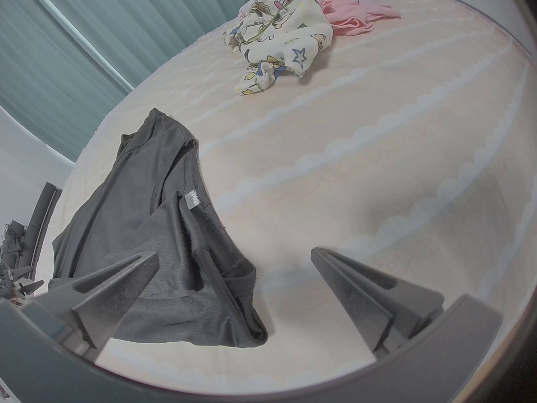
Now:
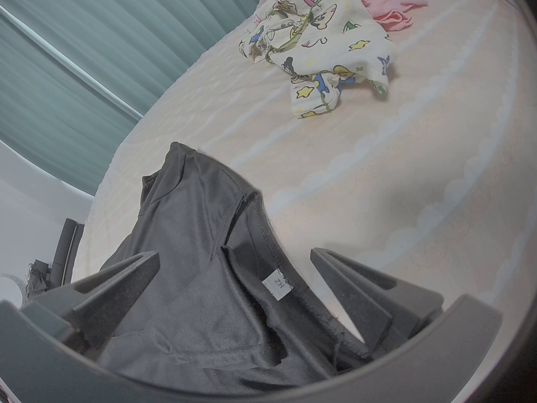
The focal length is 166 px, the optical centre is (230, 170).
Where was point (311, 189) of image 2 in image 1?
[229, 140]
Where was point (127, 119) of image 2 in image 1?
[118, 89]
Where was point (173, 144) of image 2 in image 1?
[152, 110]
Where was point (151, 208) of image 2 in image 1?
[124, 158]
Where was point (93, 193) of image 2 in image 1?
[74, 159]
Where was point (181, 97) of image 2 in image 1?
[170, 74]
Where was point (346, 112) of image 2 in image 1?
[273, 91]
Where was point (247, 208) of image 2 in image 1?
[187, 152]
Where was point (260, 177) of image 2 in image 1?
[201, 133]
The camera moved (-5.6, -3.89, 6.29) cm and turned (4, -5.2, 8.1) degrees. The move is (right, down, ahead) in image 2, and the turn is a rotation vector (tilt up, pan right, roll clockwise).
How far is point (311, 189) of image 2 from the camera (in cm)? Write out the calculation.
In image 1: (229, 140)
Lens distortion: too large to triangulate
Depth by eye ≈ 13.3 cm
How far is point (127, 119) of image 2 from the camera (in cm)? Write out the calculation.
In image 1: (118, 89)
Lens distortion: too large to triangulate
Depth by eye ≈ 144.3 cm
